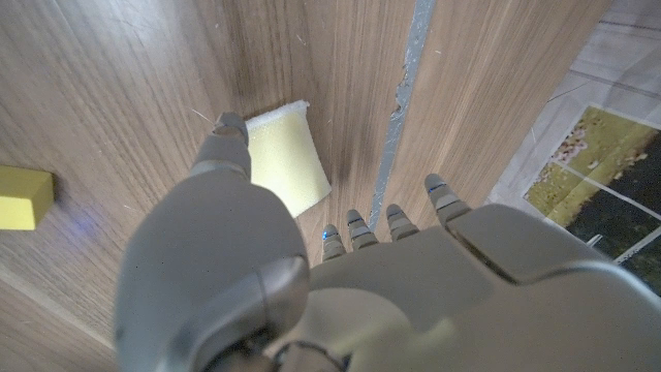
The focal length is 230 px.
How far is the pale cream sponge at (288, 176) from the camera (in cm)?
23.2
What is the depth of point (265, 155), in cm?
19.9
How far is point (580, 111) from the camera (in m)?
0.299
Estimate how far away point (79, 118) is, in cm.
14.4
